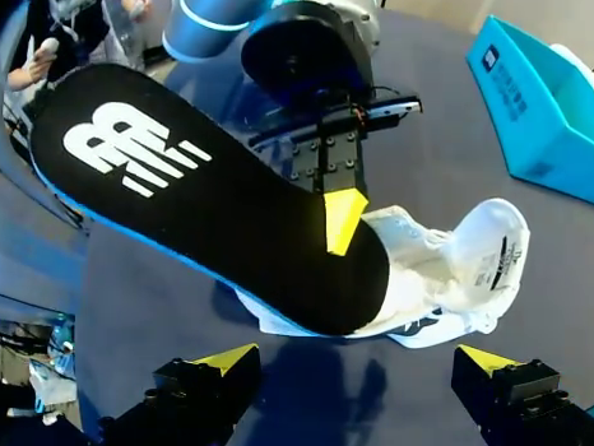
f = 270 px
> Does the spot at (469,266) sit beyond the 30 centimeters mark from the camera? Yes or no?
no
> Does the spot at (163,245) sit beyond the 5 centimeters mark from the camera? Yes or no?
yes
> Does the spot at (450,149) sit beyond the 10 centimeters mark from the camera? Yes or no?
yes
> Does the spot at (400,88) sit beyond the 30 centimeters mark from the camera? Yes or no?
yes
